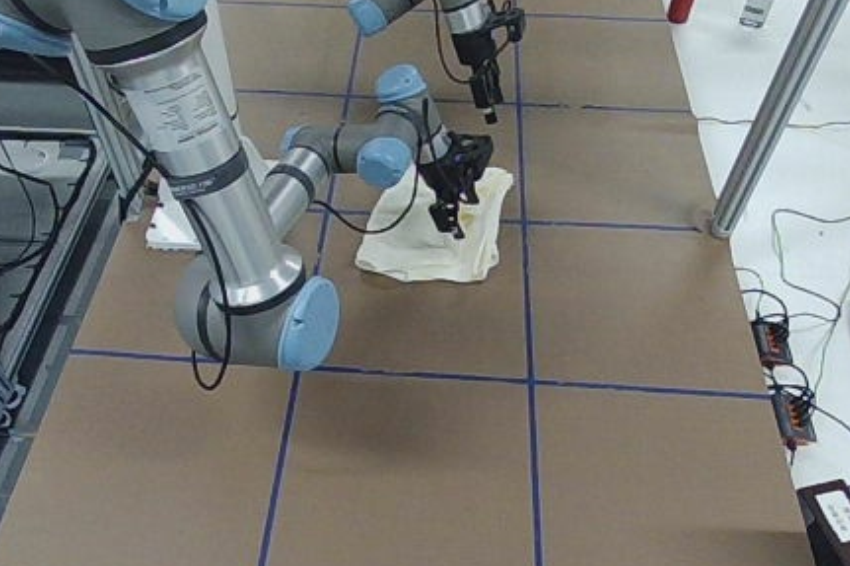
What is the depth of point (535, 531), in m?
1.082
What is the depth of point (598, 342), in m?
1.293
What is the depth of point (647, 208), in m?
1.498
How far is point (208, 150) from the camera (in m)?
0.715
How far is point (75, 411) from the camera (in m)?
1.200
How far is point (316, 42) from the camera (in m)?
1.849
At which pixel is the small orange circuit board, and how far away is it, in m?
(772, 338), 1.379 m
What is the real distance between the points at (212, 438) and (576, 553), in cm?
59.1
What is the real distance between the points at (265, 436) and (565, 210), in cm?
78.4
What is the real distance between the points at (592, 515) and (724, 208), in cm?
69.0
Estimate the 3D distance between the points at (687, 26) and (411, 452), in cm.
167.7
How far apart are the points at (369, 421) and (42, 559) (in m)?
0.526
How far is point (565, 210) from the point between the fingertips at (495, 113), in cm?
23.9
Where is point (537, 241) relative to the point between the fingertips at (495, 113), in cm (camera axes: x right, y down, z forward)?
8.2, 25.4, -0.1
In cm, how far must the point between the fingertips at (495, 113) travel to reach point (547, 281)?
35.9
